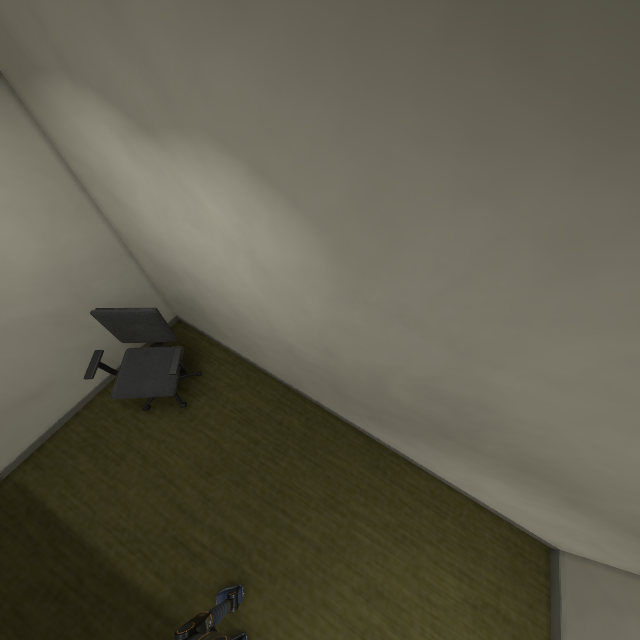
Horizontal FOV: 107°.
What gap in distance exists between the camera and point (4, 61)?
94.9 centimetres

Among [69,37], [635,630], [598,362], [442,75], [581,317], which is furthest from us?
[635,630]

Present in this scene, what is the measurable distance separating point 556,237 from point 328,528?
245.3 cm

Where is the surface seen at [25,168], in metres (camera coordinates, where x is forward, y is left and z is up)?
(1.197, 1.500, 0.772)

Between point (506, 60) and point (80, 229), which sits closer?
point (506, 60)

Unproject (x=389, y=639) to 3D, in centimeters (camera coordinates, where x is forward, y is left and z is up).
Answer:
(169.4, -50.1, -230.5)

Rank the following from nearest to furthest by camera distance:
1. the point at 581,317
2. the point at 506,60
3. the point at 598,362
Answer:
the point at 506,60 < the point at 581,317 < the point at 598,362

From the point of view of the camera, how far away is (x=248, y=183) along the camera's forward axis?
0.791 metres

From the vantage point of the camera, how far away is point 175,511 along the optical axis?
6.197 ft

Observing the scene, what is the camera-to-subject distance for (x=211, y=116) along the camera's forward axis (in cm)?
67.9

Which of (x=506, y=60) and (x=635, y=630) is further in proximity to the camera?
(x=635, y=630)

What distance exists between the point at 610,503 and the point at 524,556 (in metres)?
1.546

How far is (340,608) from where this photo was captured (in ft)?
5.708

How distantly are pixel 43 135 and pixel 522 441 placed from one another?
280.9 cm

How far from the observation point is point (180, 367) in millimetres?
2046

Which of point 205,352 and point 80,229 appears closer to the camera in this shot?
point 80,229

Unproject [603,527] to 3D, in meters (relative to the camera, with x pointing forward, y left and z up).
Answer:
(1.341, -1.619, -1.185)

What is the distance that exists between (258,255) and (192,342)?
2010 mm

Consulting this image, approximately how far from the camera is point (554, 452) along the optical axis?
1.049m

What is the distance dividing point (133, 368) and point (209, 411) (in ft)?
2.492

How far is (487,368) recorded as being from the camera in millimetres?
872

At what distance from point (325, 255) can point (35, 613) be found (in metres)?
2.952

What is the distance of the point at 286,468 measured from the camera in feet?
7.017
